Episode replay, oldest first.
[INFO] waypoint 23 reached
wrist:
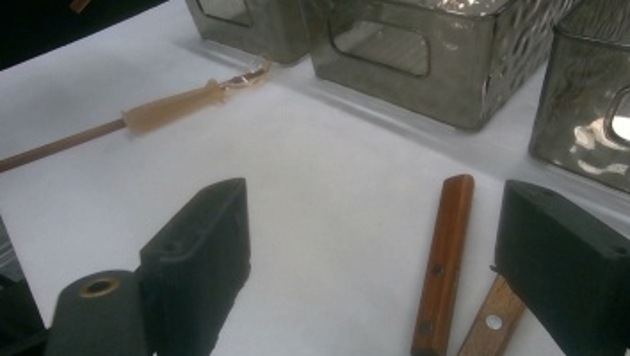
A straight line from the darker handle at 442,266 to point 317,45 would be 19.8 centimeters long.
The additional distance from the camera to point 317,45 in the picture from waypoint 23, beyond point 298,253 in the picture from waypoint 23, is 9.2 centimeters.
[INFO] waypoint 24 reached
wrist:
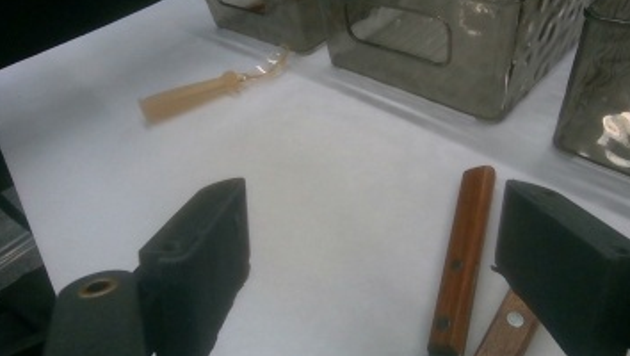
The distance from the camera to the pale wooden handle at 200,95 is 32.1 centimeters.
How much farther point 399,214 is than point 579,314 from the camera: 13.4 centimeters.
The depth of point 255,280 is 19.4 centimeters.
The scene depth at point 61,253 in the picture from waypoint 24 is 23.6 centimeters.
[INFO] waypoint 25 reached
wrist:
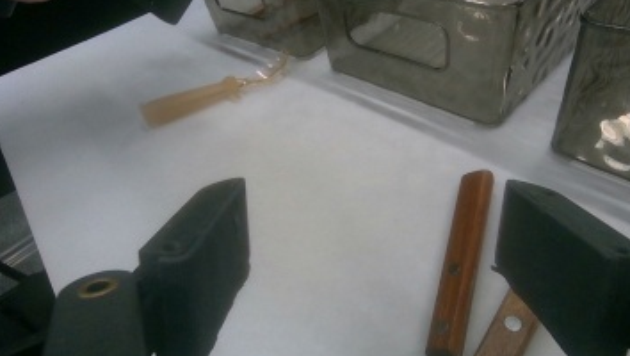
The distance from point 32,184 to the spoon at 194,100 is 13.2 centimeters.
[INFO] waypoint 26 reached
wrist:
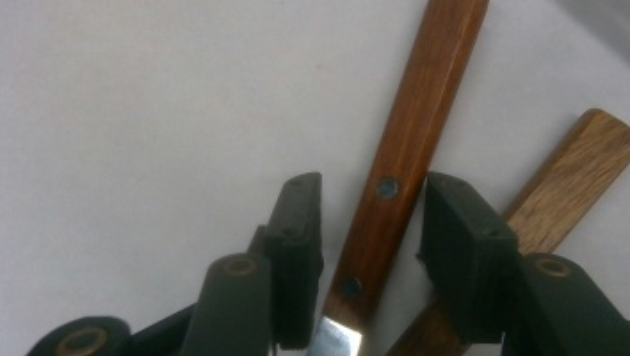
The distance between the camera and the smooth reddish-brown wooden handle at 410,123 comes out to 10.3 centimeters.
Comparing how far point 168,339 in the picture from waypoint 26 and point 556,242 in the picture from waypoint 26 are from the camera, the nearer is point 168,339 in the picture from waypoint 26.
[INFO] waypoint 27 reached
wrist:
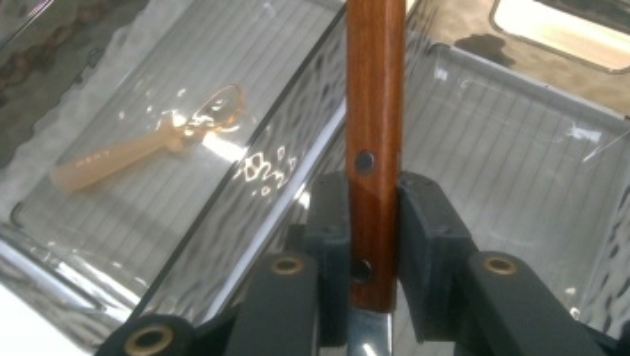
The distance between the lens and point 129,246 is 24.7 centimeters.
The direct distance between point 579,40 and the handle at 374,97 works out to 20.0 centimeters.
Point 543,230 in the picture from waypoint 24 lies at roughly 7.8 centimeters from the camera.
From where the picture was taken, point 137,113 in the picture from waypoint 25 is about 33.9 centimeters away.
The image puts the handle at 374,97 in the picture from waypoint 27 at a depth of 8.2 centimeters.
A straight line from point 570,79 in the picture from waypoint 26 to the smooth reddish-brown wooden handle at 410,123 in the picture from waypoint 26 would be 5.2 centimeters long.
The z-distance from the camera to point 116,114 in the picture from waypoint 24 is 33.6 centimeters.
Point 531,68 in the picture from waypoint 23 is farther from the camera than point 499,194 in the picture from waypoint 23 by 5.4 centimeters.
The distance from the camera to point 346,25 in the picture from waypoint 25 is 27.1 centimeters.
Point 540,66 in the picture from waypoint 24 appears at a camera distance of 23.4 centimeters.
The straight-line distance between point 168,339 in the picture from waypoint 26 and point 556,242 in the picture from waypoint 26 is 9.1 centimeters.
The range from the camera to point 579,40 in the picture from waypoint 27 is 21.2 centimeters.
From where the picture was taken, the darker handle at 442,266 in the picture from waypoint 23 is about 16.9 centimeters away.
